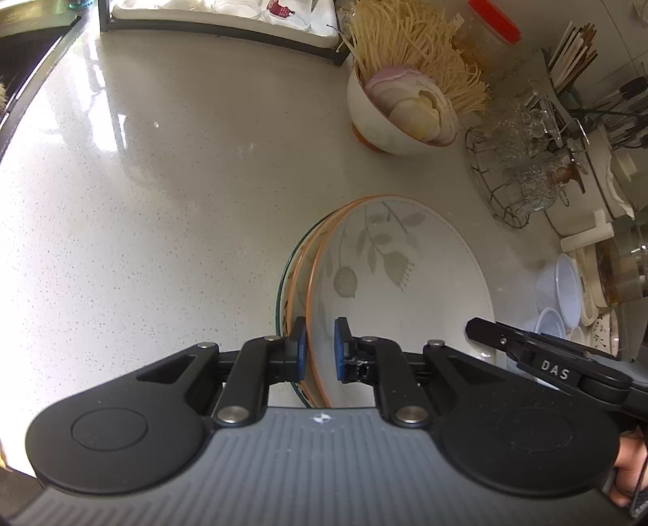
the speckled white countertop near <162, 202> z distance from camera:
7.6 in
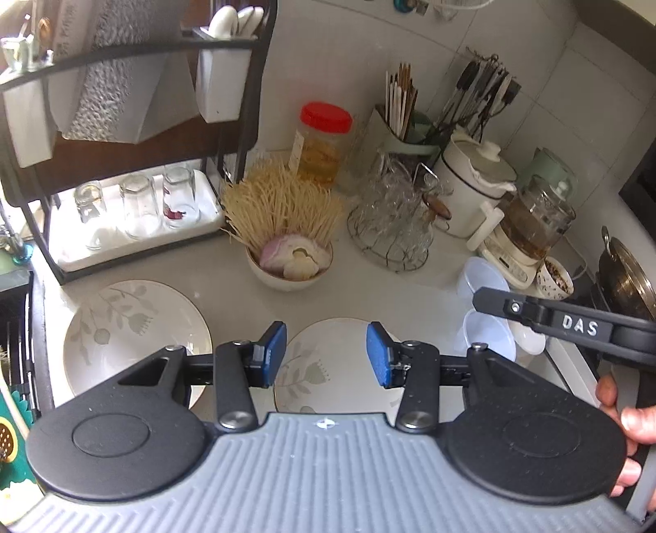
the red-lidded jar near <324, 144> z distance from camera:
20.0 in
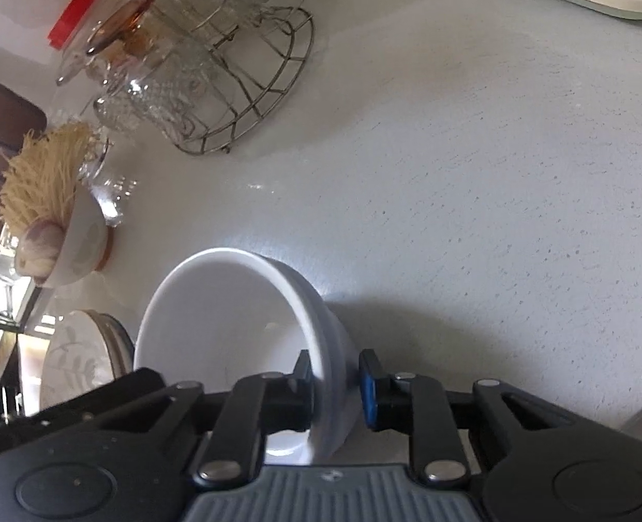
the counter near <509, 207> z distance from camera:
6.5 in
